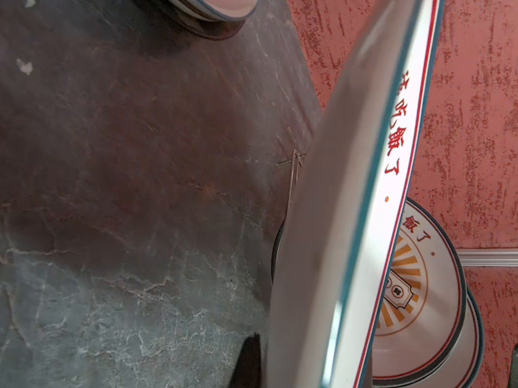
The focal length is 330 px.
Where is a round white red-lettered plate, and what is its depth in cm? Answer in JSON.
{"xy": [423, 308], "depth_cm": 30.4}
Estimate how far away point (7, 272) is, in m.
0.132
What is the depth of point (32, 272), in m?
0.141
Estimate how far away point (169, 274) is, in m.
0.215
